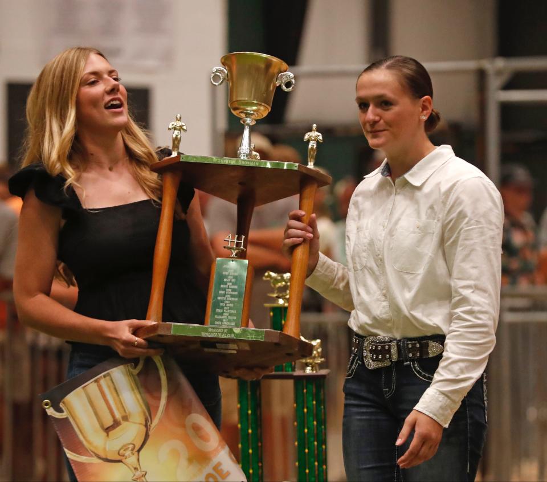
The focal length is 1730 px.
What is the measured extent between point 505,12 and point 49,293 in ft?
57.4

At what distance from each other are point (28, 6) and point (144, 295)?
25.3ft

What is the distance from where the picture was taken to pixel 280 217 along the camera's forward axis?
8.70 m

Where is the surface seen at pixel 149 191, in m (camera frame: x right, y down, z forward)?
(-0.34, -0.13, 4.69)

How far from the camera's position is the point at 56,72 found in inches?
183

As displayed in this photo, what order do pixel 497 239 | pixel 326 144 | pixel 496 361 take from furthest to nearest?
1. pixel 326 144
2. pixel 496 361
3. pixel 497 239

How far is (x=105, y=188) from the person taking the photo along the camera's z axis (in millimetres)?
4629

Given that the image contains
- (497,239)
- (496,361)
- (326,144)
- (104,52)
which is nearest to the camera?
(497,239)

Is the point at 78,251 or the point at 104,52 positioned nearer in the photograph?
the point at 78,251

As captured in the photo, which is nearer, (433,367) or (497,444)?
(433,367)

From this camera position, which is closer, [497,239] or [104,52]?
[497,239]

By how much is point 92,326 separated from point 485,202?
3.36 feet

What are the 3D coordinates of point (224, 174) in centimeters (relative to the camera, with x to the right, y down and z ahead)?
(-13, -17, 446)

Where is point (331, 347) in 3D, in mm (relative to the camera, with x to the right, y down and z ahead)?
(324, 593, 9586)

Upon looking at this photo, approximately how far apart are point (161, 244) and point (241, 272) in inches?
8.4

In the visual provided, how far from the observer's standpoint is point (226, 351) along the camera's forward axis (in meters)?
4.31

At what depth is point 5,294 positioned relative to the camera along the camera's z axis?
887 cm

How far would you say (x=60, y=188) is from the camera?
14.6ft

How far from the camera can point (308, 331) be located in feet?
30.7

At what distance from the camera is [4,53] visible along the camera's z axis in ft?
39.2

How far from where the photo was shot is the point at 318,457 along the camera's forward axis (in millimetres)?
5238

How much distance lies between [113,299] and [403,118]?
902 millimetres

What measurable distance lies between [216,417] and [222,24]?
7.61 meters
